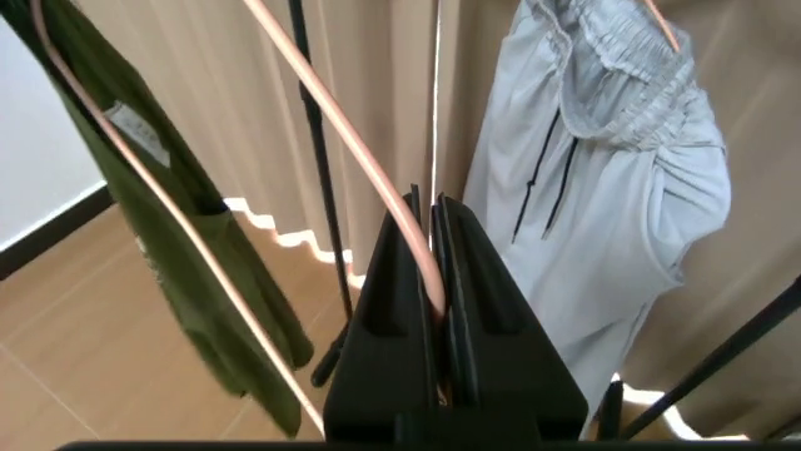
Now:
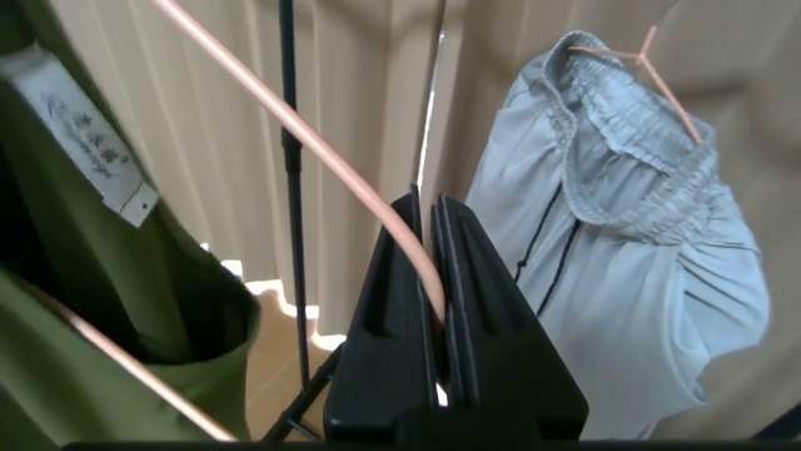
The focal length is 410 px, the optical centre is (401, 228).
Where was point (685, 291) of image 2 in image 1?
[664, 189]
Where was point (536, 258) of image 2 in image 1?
[543, 177]
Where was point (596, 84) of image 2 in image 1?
[591, 3]
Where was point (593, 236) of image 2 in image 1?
[591, 149]
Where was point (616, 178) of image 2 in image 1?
[611, 94]
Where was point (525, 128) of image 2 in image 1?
[528, 54]
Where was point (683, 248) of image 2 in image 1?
[660, 151]
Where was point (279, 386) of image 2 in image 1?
[327, 319]
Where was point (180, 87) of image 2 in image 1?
[198, 48]
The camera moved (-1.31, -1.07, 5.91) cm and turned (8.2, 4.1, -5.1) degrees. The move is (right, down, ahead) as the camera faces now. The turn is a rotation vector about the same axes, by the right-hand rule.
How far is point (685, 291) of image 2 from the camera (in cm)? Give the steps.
Same point in image 1: (664, 189)
Lens distortion: small
With the camera's turn undone = (664, 189) rotated by (-8.2, -4.1, 5.1) degrees = (624, 269)
Parallax in x = 624 - 685 = -61 px
Pixels from centre = 624 - 401 = 223 px
Depth = (focal length * move right - pixels from centre * move ahead) / parallax = (410 * (-1.31) - 223 * 5.91) / (-61) = (-537.1 - 1317.93) / (-61) = -1855.03 / (-61) = 30.4 cm
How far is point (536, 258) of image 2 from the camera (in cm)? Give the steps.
Same point in image 1: (543, 177)
Lens distortion: small
With the camera's turn undone = (543, 177) rotated by (-8.2, -4.1, 5.1) degrees = (511, 248)
Parallax in x = 511 - 536 = -25 px
Pixels from centre = 511 - 401 = 110 px
Depth = (focal length * move right - pixels from centre * move ahead) / parallax = (410 * (-1.31) - 110 * 5.91) / (-25) = (-537.1 - 650.1) / (-25) = -1187.2 / (-25) = 47.5 cm
